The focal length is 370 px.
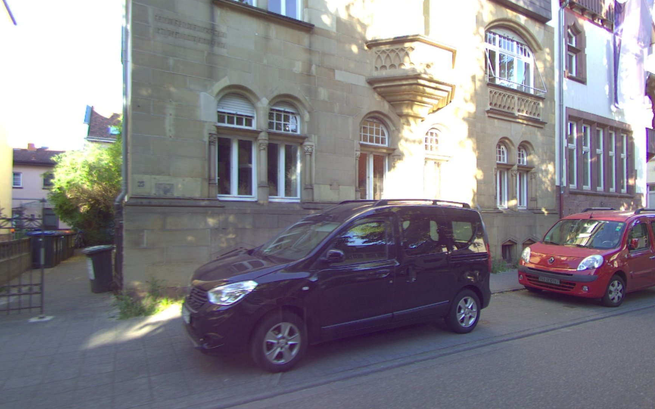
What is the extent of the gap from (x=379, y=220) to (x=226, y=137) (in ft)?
13.2

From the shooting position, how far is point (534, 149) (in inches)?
480

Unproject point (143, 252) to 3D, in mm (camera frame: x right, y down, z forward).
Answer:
(-3007, 756, 6146)

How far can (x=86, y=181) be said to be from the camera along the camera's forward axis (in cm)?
1532

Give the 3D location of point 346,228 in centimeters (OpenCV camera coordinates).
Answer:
(23, 28, 440)

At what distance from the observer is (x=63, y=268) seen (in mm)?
10994

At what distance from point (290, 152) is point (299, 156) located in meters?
0.41

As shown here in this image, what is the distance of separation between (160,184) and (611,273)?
27.9ft

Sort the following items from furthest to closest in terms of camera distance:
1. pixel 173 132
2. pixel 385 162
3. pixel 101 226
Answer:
pixel 101 226, pixel 385 162, pixel 173 132

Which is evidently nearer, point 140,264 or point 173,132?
point 140,264

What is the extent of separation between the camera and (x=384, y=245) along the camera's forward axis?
182 inches

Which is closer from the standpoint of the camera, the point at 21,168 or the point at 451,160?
the point at 451,160

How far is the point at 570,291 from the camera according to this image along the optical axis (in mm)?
6960

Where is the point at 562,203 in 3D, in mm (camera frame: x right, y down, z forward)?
(8246, -44, 12924)

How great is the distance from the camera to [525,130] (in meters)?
12.0

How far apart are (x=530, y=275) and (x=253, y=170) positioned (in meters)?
6.14

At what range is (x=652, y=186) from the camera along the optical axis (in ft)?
94.8

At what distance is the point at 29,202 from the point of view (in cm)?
3398

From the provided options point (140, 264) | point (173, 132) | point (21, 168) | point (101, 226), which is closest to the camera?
point (140, 264)

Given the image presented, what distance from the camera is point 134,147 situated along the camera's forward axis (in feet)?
20.4

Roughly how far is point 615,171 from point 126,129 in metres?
17.5

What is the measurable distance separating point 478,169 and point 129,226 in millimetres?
9061

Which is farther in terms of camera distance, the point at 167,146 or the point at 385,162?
the point at 385,162
